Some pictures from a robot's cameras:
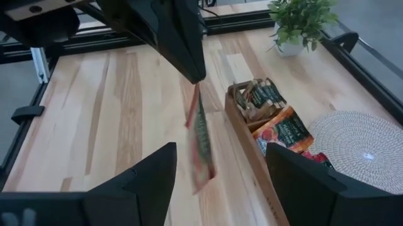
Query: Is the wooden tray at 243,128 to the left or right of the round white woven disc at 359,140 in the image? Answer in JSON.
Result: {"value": "left"}
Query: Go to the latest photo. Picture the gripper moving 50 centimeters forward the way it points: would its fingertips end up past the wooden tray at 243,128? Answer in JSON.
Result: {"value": true}
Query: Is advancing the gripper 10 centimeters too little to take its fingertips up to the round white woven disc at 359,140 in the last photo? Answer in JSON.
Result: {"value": true}
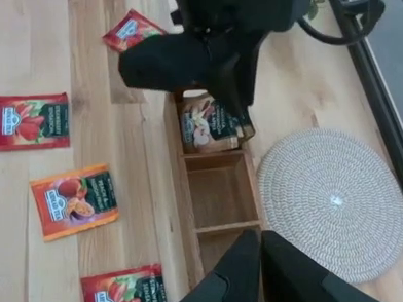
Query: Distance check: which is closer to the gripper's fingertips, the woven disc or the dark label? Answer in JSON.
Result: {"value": "dark label"}
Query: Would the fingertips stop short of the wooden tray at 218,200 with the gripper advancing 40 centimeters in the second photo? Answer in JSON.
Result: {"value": false}
